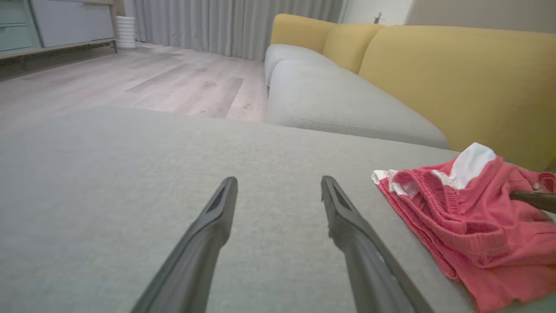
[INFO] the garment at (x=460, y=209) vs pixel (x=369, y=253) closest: pixel (x=369, y=253)
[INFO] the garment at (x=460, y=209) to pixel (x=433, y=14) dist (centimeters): 164.4
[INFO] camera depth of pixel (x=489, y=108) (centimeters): 60.5
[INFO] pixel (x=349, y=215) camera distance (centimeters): 8.1
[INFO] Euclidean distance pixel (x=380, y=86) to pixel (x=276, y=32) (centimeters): 183.9
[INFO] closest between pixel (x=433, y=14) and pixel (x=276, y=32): pixel (x=433, y=14)
